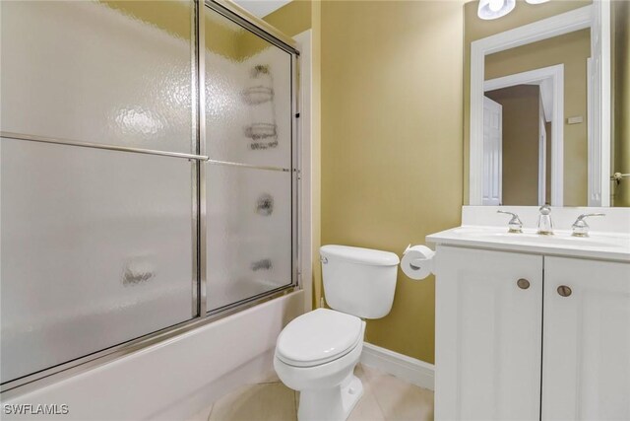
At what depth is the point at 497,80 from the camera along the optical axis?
1.29 meters

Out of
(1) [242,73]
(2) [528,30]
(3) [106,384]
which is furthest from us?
(1) [242,73]

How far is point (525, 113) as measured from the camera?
1.24 m

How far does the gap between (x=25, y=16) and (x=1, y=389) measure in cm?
146

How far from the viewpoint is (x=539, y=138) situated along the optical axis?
121 cm

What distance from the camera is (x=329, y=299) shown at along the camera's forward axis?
61.8 inches

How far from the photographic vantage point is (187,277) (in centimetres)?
141

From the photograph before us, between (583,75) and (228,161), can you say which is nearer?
(583,75)

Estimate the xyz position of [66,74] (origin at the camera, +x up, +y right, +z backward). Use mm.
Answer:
(602, -1102, -1242)

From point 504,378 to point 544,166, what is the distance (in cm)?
88

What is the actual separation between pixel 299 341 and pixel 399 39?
1.59 meters

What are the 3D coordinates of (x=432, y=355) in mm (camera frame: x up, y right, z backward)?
(-747, 607, -1445)

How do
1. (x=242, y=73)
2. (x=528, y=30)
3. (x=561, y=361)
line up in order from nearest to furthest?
(x=561, y=361)
(x=528, y=30)
(x=242, y=73)

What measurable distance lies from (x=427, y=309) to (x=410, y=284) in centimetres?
14

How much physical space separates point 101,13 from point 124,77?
0.31m

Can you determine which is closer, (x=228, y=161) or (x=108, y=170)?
(x=108, y=170)

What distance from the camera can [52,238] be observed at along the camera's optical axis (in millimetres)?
1219

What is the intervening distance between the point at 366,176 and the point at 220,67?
1.01 m

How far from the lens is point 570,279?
29.8 inches

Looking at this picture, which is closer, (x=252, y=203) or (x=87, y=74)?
(x=87, y=74)

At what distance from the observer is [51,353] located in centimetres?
116

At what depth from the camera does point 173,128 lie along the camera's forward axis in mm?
1385

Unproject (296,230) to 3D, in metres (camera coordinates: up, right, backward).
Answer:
(-0.13, -0.12, -1.87)
